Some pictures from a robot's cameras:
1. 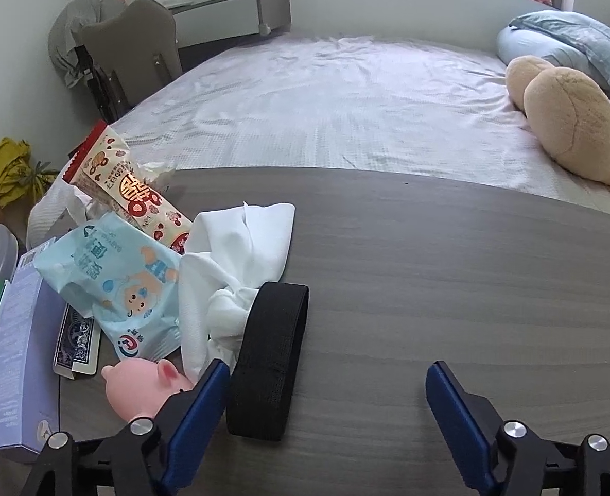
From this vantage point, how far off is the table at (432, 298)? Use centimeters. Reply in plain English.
The camera is separated from the table at (432, 298) by 15.0 centimeters.
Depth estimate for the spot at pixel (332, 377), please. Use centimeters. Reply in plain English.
From the lens, the spot at pixel (332, 377) is about 12.8 centimeters away.
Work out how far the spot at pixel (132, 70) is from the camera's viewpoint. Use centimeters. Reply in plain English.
The camera sees the spot at pixel (132, 70) at a depth of 101.5 centimeters.
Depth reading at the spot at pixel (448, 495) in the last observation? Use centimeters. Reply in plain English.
Looking through the camera, the spot at pixel (448, 495) in the last observation is about 8.5 centimeters away.
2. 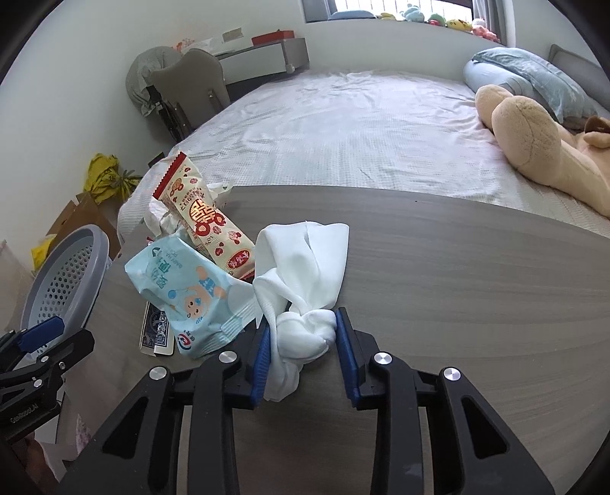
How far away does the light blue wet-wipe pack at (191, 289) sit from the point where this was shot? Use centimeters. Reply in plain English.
From the viewpoint of this photo, the light blue wet-wipe pack at (191, 289) is 13.6 centimeters away.
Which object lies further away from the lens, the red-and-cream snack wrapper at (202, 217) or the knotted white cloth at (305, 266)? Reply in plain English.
In this photo, of the red-and-cream snack wrapper at (202, 217) and the knotted white cloth at (305, 266), the more distant one is the red-and-cream snack wrapper.
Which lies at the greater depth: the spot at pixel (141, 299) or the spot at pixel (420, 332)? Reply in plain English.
In this photo, of the spot at pixel (141, 299) and the spot at pixel (420, 332), the more distant one is the spot at pixel (141, 299).
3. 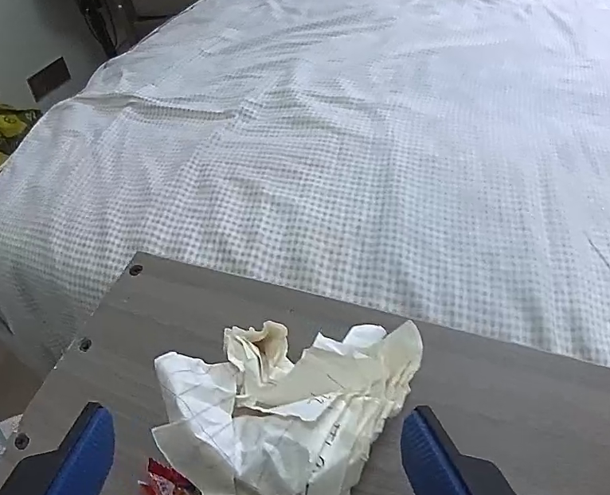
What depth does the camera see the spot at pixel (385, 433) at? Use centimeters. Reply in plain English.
From the lens, the spot at pixel (385, 433) is about 16.9 centimeters away.
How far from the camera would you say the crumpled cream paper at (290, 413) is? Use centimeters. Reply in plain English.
Relative to the camera, the crumpled cream paper at (290, 413) sits at a depth of 14.0 centimeters.
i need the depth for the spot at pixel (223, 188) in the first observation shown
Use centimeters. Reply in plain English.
The scene depth at the spot at pixel (223, 188) in the first observation shown is 23.4 centimeters.
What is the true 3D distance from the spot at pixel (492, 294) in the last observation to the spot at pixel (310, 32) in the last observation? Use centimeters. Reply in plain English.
From the spot at pixel (492, 294) in the last observation to the spot at pixel (310, 32) in the last observation it is 49.1 centimeters.
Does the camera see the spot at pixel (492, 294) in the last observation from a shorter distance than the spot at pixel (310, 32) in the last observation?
yes
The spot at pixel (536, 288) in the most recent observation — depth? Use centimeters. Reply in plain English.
The estimated depth of the spot at pixel (536, 288) in the most recent observation from the camera is 31.3 centimeters.
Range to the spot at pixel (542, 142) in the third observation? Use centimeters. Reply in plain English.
Seen from the camera, the spot at pixel (542, 142) in the third observation lies at a depth of 42.6 centimeters.
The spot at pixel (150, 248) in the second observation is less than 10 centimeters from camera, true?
no
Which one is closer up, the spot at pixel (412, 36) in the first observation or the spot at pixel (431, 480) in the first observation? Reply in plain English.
When the spot at pixel (412, 36) in the first observation and the spot at pixel (431, 480) in the first observation are compared by distance to the camera, the closer is the spot at pixel (431, 480) in the first observation.
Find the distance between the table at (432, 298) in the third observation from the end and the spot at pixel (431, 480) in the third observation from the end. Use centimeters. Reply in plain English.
The table at (432, 298) in the third observation from the end and the spot at pixel (431, 480) in the third observation from the end are 8.9 centimeters apart.
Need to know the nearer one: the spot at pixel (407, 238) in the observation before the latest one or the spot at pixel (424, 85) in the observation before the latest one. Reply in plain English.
The spot at pixel (407, 238) in the observation before the latest one and the spot at pixel (424, 85) in the observation before the latest one differ in depth, and the closer of them is the spot at pixel (407, 238) in the observation before the latest one.
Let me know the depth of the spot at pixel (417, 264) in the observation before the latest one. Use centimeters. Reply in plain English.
The depth of the spot at pixel (417, 264) in the observation before the latest one is 15.3 centimeters.
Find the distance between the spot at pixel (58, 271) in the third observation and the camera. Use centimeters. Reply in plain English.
The depth of the spot at pixel (58, 271) in the third observation is 39.8 centimeters.
